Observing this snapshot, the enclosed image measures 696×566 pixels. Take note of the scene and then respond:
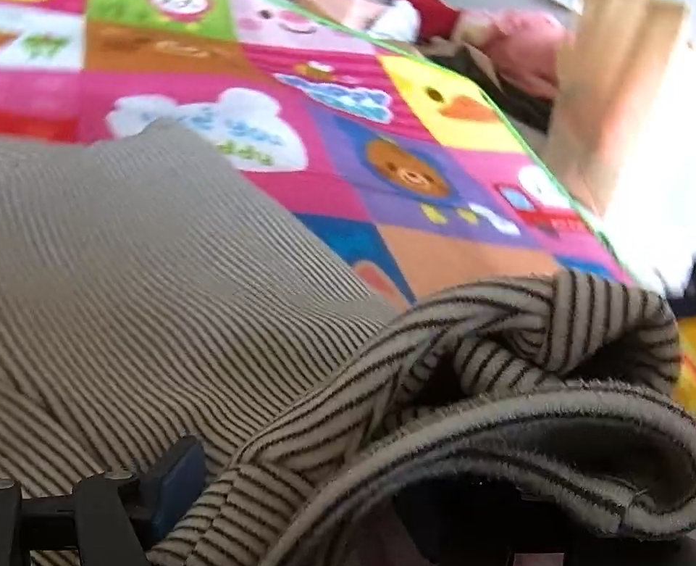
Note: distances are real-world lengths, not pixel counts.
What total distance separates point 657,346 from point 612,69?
723 mm

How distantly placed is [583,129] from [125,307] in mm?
712

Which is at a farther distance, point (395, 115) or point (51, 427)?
point (395, 115)

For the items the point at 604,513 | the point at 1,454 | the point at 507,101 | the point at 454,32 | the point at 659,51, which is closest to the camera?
the point at 604,513

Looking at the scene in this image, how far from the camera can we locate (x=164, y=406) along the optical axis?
0.15m

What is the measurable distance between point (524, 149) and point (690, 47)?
0.42 meters

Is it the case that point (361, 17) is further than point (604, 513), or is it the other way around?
point (361, 17)

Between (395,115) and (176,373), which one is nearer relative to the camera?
(176,373)

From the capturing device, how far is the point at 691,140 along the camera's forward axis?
74.6 cm

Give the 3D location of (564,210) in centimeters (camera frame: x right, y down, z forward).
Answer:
(24.7, -8.4, 58.0)

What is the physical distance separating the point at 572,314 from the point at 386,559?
126 mm

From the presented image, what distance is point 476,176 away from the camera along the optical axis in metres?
0.56

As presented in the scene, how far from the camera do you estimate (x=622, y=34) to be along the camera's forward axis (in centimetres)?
64.0

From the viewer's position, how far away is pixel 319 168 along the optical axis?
39.5 centimetres

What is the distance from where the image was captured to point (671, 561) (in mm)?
63

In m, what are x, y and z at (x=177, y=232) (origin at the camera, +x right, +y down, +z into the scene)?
(-0.063, -0.019, 0.195)

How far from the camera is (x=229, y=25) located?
0.63m

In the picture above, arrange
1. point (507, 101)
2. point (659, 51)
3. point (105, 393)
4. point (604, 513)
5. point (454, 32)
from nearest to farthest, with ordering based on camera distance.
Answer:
point (604, 513), point (105, 393), point (659, 51), point (507, 101), point (454, 32)

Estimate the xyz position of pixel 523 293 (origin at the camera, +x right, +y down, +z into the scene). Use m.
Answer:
(0.030, 0.001, 0.090)

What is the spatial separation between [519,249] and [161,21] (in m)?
0.49

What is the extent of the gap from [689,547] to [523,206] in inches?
20.12

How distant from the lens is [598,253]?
534 millimetres

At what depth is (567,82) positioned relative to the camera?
75.1 centimetres
